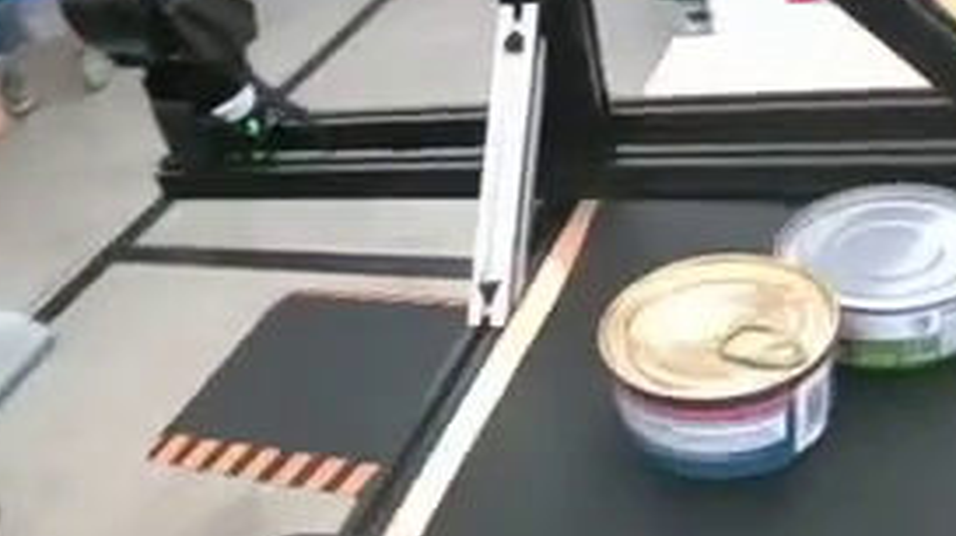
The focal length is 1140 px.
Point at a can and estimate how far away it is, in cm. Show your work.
Location: (719, 334)
Endpoints: (607, 367), (831, 367)
Size in pixels = 831 - 607 = 224 px
True size ≈ 7.7 cm
Depth = focal length * true size / size in pixels = 1140 * 7.7 / 224 = 39.2 cm
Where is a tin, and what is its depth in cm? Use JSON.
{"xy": [905, 246], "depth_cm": 43.4}
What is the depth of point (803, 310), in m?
0.41
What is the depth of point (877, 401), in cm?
42.4
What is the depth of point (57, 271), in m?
2.54
